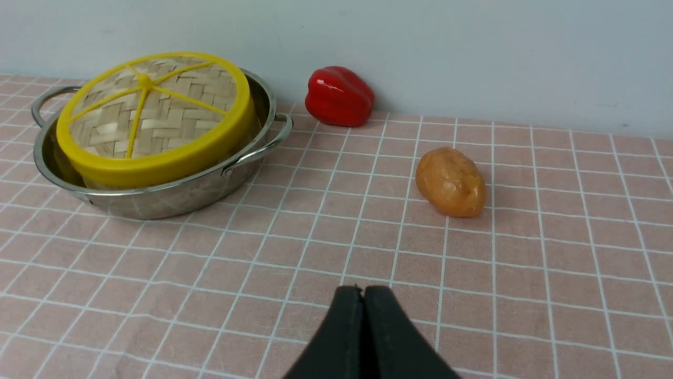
> Are the camera and point x=293, y=343 separated by more than 90 centimeters?
Nope
> Camera distance of point x=113, y=306, in centimeters?
46.5
> In terms of distance from the camera, does point x=398, y=60 exceed point x=72, y=258?
Yep
> Camera-wise, point x=609, y=129 or point x=453, y=220, which is closer?
point x=453, y=220
